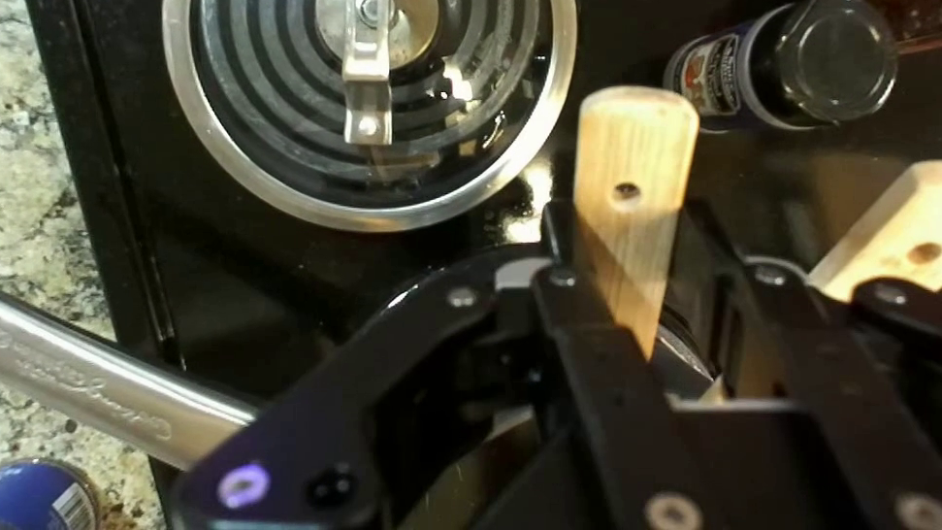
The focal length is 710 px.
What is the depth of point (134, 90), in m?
0.316
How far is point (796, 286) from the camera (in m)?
0.126
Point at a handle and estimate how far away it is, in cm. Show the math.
Location: (120, 395)
Opposite edges: (32, 397), (66, 323)
Apparent size = √((66 - 32)² + (397 - 323)²) = 81 px
Physical size ≈ 2.3 cm
Depth = focal length × physical size / apparent size = 710 × 2.3 / 81 = 20.2 cm
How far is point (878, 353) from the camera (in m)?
0.115
